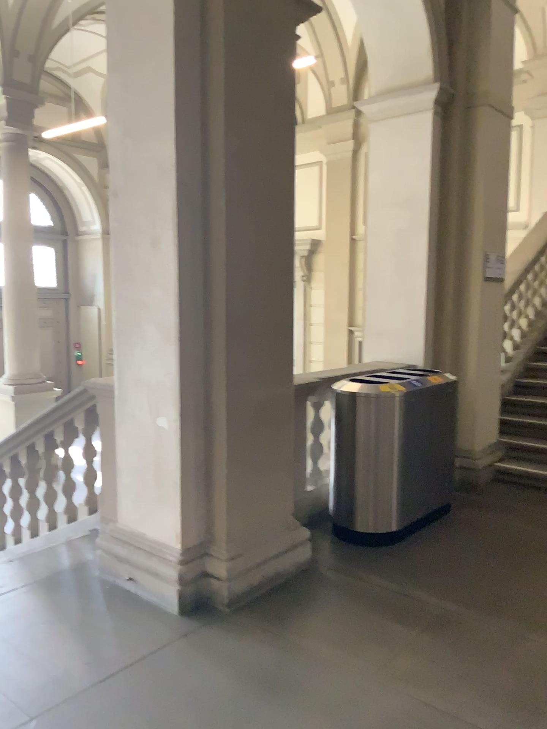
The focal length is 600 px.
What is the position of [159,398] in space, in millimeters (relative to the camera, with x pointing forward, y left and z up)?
(3088, 576, -215)

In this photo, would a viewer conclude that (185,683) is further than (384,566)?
No

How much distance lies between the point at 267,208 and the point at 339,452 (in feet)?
5.82

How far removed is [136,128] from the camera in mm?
3031

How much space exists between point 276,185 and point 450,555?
241cm

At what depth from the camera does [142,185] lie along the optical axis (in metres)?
3.05

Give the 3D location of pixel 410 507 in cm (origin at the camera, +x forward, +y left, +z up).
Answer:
(396, -90, -99)

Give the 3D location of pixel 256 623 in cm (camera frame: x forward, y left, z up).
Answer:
(289, 8, -128)

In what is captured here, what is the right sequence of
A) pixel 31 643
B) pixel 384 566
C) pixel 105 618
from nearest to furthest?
pixel 31 643 → pixel 105 618 → pixel 384 566

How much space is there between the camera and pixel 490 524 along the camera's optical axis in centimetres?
420

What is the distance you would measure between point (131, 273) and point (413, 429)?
78.9 inches

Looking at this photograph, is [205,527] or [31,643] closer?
[31,643]

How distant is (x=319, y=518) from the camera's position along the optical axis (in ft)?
14.1

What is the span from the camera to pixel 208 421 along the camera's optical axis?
3.12 m

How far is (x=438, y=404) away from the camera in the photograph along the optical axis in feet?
13.4

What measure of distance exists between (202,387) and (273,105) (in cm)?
152

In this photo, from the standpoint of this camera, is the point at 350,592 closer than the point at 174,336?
No

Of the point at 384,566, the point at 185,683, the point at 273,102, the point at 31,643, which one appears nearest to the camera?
the point at 185,683

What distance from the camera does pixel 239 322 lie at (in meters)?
3.14

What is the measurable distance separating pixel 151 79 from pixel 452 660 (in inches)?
118

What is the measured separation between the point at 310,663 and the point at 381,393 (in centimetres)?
164

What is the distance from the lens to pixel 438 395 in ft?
13.3

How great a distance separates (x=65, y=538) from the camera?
3.90 metres
